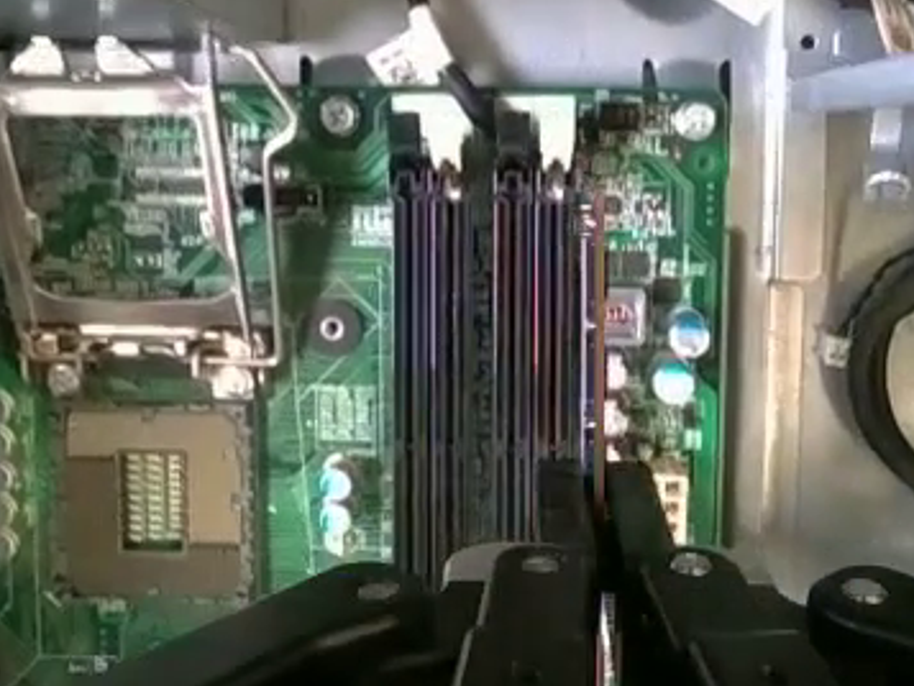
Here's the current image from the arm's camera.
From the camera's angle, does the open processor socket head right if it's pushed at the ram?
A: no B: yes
B
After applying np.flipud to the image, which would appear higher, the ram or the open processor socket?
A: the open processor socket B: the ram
A
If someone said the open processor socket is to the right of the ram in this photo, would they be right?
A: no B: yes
A
